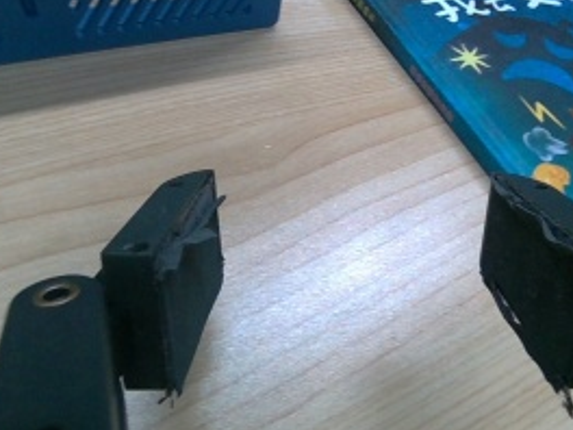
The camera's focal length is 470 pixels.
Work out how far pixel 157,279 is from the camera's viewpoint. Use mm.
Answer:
Roughly 72 millimetres
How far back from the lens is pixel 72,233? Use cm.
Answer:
Roughly 12.9 centimetres
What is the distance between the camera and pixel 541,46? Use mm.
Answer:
Roughly 200 millimetres
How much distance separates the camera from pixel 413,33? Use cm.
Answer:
Roughly 19.0 centimetres
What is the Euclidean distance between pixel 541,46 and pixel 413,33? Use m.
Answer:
Roughly 0.062 metres
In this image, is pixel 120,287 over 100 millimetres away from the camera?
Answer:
No
